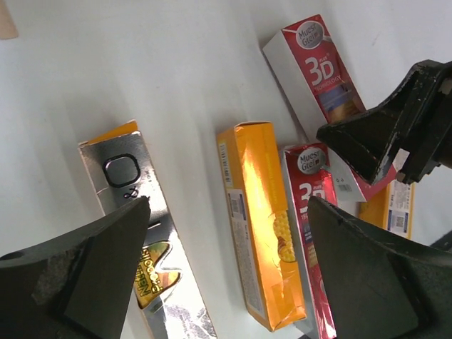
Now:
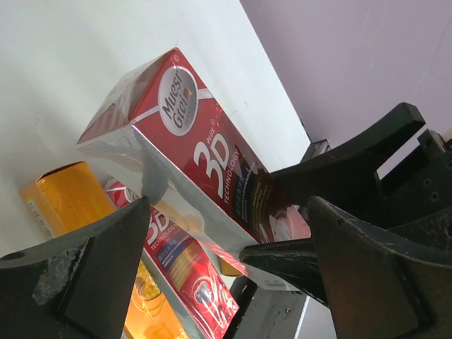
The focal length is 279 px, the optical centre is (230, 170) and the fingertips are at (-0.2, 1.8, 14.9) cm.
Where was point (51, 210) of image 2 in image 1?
[237, 153]
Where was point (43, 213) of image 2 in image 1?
[229, 155]
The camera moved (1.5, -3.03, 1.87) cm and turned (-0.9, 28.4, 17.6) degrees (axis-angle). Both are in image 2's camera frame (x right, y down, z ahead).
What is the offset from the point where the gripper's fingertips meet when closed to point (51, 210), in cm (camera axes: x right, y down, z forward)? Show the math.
In image 1: (237, 153)
Lens distortion: small
Without the rotation = (237, 153) rotated by (0.9, -28.4, -17.6) degrees = (83, 168)
Shift in y = 168 - 210 = -42 px
Pixels from centre = 168 - 170 = -2 px
Depth = (focal length * move down - pixels from centre * move ahead) / shift = (279 * (-3.03) - (-2) * 1.87) / (-42) = (-845.37 - (-3.74)) / (-42) = -841.63 / (-42) = 20.0 cm
Right of the camera: about -13.0 cm
Down from the camera: about 2.9 cm
Offset = (right, down, depth) - fingertips = (-13.0, 2.9, 20.0) - (-0.2, 1.8, 14.9) = (-12.8, 1.1, 5.1) cm
Would closing now pinch that exact spot? no
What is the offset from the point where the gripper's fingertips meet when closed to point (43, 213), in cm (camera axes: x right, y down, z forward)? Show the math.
In image 1: (229, 155)
Lens distortion: small
Without the rotation = (229, 155) rotated by (0.9, -28.4, -17.6) degrees = (74, 173)
Shift in y = 173 - 213 = -40 px
Pixels from centre = 173 - 170 = 3 px
Depth = (focal length * move down - pixels from centre * move ahead) / shift = (279 * (-3.03) - 3 * 1.87) / (-40) = (-845.37 - 5.61) / (-40) = -850.98 / (-40) = 21.3 cm
Right of the camera: about -14.5 cm
Down from the camera: about 3.3 cm
Offset = (right, down, depth) - fingertips = (-14.5, 3.3, 21.3) - (-0.2, 1.8, 14.9) = (-14.3, 1.5, 6.4) cm
Would closing now pinch that exact spot? no
